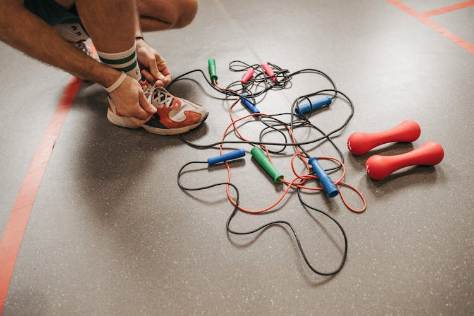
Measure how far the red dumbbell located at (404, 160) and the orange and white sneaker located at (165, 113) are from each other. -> They're about 25.6 inches apart.
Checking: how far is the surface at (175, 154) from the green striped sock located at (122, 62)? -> They're about 10.9 inches apart.
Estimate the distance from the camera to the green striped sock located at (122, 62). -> About 32.7 inches.
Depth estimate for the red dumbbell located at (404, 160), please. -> That's 32.0 inches.
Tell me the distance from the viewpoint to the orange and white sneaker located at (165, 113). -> Approximately 37.5 inches.
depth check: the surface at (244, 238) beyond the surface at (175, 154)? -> No
